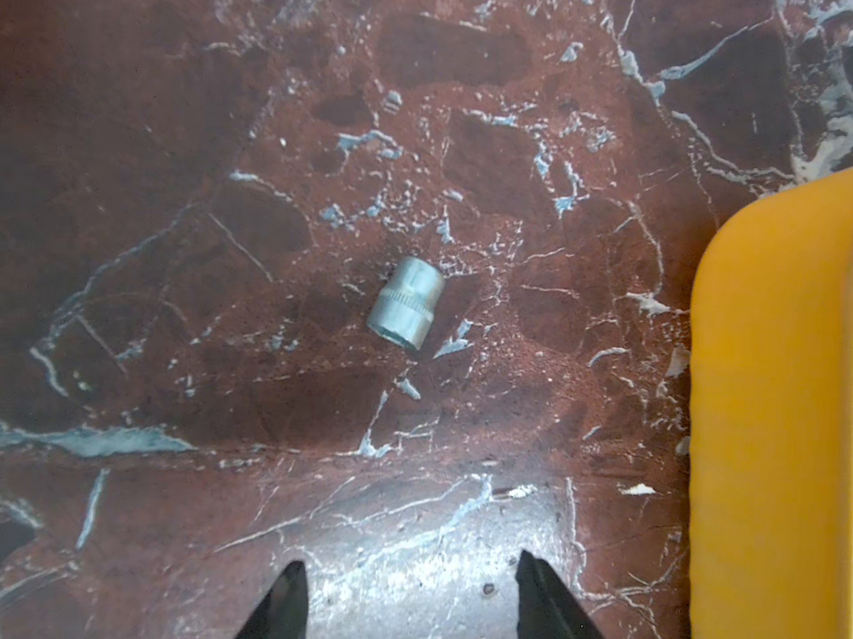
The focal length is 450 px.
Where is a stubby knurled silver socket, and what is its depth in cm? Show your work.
Pixel: (406, 304)
Opposite edges: (381, 289), (434, 314)
Size in the image = sqrt((434 - 381)^2 + (314 - 289)^2) = 59 px
Actual size: about 1.7 cm
Depth = focal length * actual size / size in the image = 450 * 1.7 / 59 = 13.0 cm
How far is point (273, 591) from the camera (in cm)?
8.3
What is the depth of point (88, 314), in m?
0.12
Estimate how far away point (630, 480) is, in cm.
17.0
